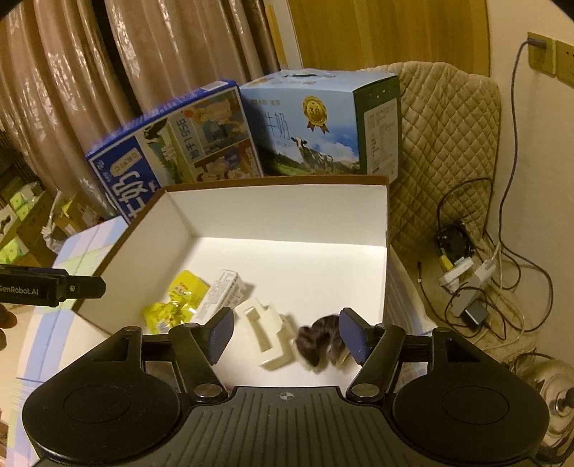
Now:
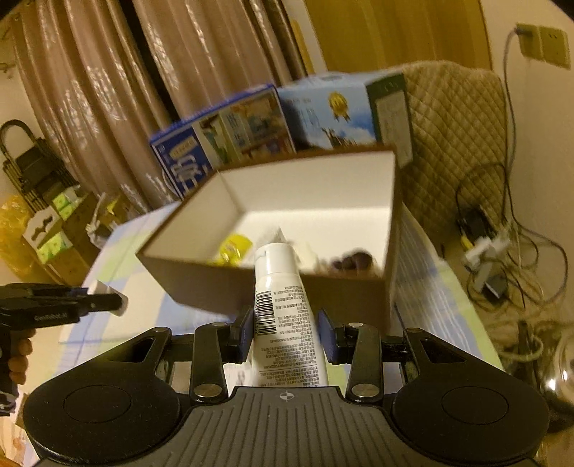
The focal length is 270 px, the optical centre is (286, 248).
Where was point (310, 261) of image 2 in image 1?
[273, 324]
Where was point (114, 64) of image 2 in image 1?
[74, 50]
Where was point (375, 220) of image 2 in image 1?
[353, 261]
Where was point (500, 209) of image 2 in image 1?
[482, 224]
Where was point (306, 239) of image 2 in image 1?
[269, 282]
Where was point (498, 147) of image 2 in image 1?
[489, 160]
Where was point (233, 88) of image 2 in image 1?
[198, 76]
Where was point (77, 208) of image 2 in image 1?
[33, 209]
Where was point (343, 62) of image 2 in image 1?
[323, 56]
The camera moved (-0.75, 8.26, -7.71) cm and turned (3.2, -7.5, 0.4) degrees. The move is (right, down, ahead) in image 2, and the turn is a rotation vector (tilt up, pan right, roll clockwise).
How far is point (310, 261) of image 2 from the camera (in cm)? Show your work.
In image 1: (273, 324)
Lens distortion: small
Without the rotation = (273, 324) rotated by (-3.2, 7.5, -0.4) degrees = (309, 341)
Parallax in y = 341 − 261 = 80 px
Pixels from centre = 341 − 248 = 93 px
Depth = (focal length × move down − pixels from centre × move ahead) / parallax = (270 × 8.26 − 93 × (-7.71)) / 80 = (2230.2 − (-717.03)) / 80 = 2947.23 / 80 = 36.8 cm
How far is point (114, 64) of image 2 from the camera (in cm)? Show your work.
In image 1: (74, 50)
Lens distortion: too large to triangulate
Depth by eye ≈ 106.4 cm
